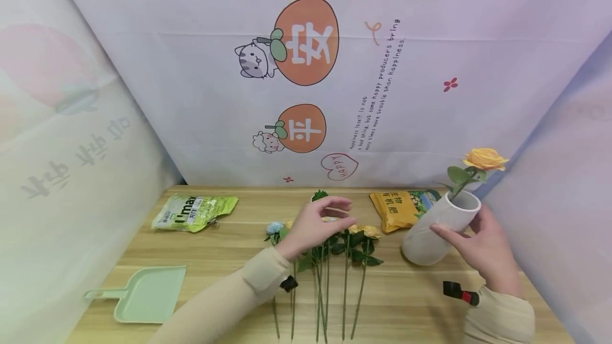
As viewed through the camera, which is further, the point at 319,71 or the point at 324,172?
the point at 324,172

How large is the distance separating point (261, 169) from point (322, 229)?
1.189 ft

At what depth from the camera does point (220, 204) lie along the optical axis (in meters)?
0.682

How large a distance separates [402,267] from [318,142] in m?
0.410

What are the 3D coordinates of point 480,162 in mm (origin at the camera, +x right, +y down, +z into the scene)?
(295, -17, 373)

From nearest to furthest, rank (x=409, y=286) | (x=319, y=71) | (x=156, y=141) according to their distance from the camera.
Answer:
(x=319, y=71) → (x=409, y=286) → (x=156, y=141)

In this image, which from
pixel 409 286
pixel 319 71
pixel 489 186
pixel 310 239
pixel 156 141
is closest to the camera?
pixel 310 239

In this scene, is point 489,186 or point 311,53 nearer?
point 311,53

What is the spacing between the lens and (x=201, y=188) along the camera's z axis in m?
0.789

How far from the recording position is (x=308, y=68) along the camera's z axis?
463mm

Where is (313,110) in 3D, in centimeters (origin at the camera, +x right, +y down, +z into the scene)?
(3.2, -16.1, 54.0)

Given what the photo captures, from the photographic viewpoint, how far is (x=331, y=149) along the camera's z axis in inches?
24.79

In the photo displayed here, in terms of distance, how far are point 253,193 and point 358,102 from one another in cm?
45.9

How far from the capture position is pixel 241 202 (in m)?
0.724

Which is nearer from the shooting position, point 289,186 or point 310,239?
point 310,239

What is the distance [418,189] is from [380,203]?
18.6cm

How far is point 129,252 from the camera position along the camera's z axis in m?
0.598

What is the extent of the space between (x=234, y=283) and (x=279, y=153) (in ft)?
1.262

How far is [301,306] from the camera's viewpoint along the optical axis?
0.495 m

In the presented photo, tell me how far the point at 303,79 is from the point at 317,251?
0.441 meters

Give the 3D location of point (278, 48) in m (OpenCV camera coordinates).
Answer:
(-0.041, -0.261, 0.433)

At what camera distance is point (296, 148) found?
625 mm

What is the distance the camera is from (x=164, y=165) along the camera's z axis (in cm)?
71.6
